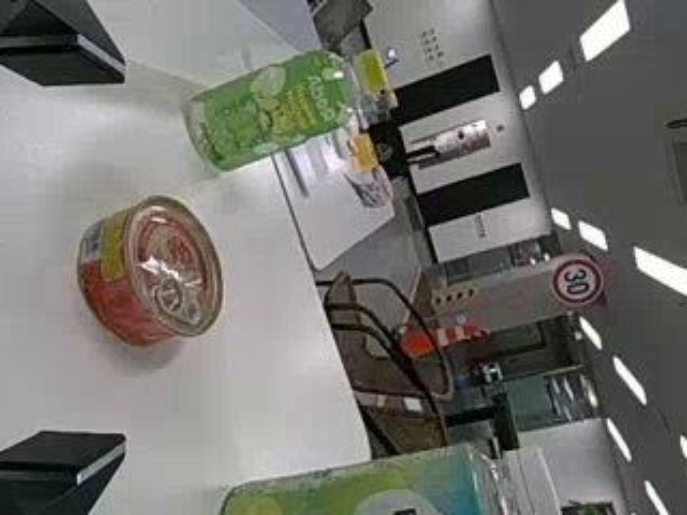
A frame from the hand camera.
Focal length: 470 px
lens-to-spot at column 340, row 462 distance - 45 cm
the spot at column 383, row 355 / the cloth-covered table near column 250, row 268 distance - no cloth-covered table in view
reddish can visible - Y
